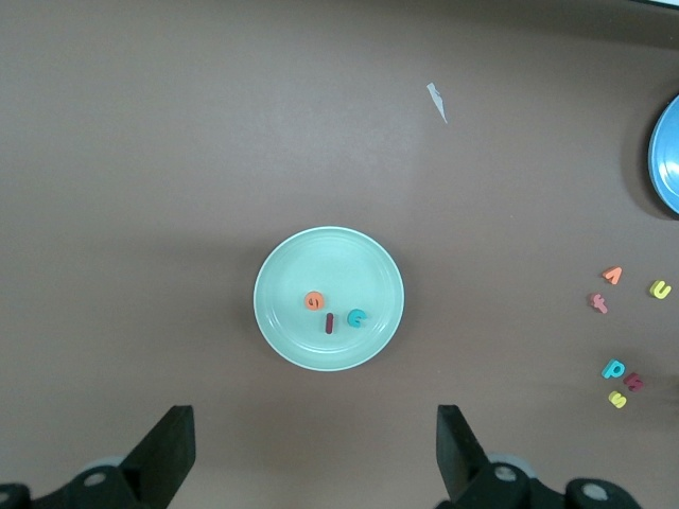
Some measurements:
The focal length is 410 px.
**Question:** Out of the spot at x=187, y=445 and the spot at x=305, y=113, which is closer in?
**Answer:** the spot at x=187, y=445

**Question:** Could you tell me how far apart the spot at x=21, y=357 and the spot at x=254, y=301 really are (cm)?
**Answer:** It's about 32.3 cm.

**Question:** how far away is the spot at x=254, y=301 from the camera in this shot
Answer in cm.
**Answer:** Estimated at 53.2 cm.

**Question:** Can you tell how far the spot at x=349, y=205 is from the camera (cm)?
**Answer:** About 54.7 cm from the camera.

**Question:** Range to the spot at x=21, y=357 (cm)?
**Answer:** Its depth is about 54.3 cm.

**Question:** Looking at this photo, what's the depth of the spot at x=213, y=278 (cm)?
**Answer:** Maybe 54.8 cm.

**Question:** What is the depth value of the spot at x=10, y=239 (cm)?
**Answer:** 51.6 cm from the camera.

